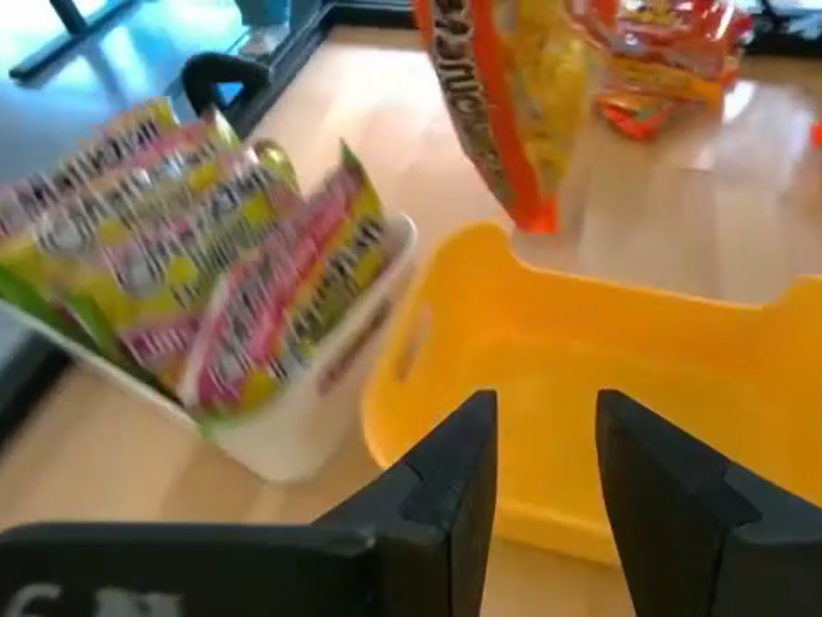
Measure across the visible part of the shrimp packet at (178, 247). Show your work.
Actual size ≈ 12.0 cm
Endpoints: (104, 353), (246, 151)
Size in the image = sqrt((246 - 104)^2 + (353 - 151)^2) = 247 px
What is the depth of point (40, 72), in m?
2.193
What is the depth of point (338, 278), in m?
0.240
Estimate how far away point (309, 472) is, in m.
0.280
